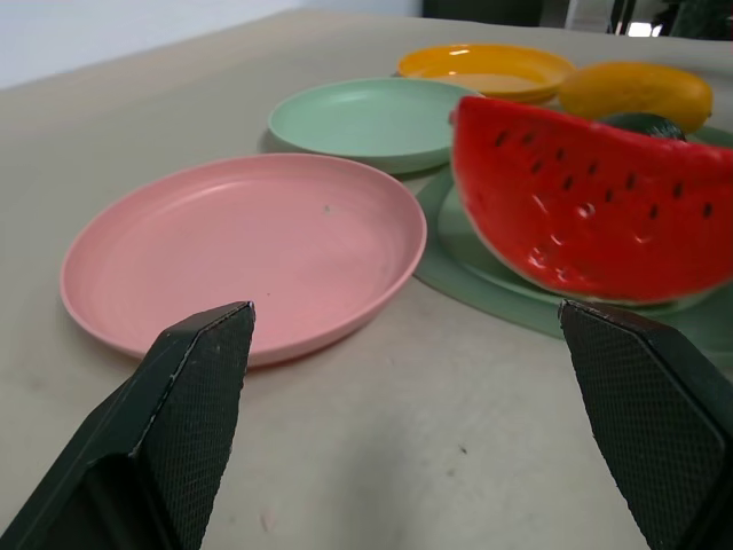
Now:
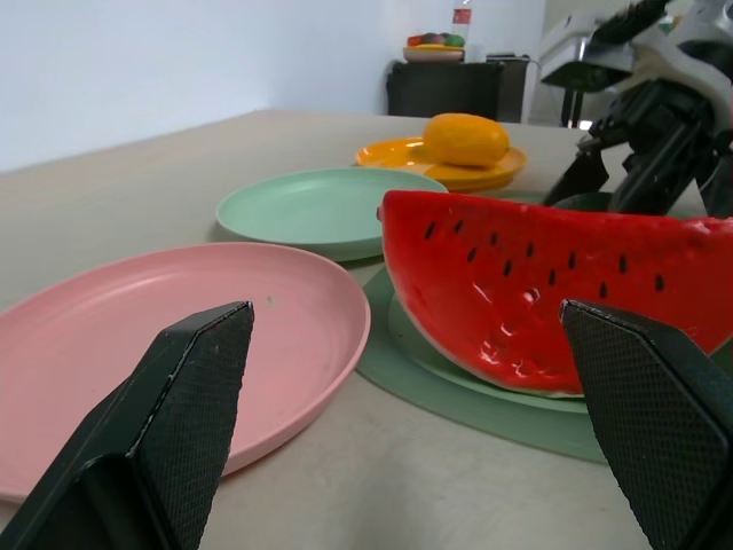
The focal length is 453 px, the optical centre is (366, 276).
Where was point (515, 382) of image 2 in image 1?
[556, 284]
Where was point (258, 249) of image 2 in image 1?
[312, 159]
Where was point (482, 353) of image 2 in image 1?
[530, 257]
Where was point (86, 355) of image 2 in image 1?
[168, 254]
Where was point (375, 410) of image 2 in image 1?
[430, 308]
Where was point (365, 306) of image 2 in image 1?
[421, 217]
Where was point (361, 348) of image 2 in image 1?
[419, 256]
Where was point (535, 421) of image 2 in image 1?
hidden
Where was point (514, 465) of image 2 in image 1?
[553, 356]
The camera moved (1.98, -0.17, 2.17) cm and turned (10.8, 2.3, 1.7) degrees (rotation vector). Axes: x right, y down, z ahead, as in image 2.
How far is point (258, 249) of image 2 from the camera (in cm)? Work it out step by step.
In image 1: (312, 159)
Lens distortion: small
Corrected for the turn = (312, 159) rotated by (-10.8, -2.3, -1.7) degrees = (293, 248)
Parallax in x = 293 - 258 = 35 px
Pixels from centre = 293 - 366 = -73 px
Depth = (focal length · move right - pixels from centre · move ahead) / parallax = (453 · 1.98 - (-73) · 2.17) / 35 = (896.94 - (-158.41)) / 35 = 1055.35 / 35 = 30.2 cm
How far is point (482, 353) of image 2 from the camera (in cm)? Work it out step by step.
In image 1: (530, 257)
Lens distortion: small
Corrected for the turn = (530, 257) rotated by (-10.8, -2.3, -1.7) degrees = (512, 338)
Parallax in x = 512 - 482 = 30 px
Pixels from centre = 512 - 366 = 146 px
Depth = (focal length · move right - pixels from centre · move ahead) / parallax = (453 · 1.98 - 146 · 2.17) / 30 = (896.94 - 316.82) / 30 = 580.12 / 30 = 19.3 cm
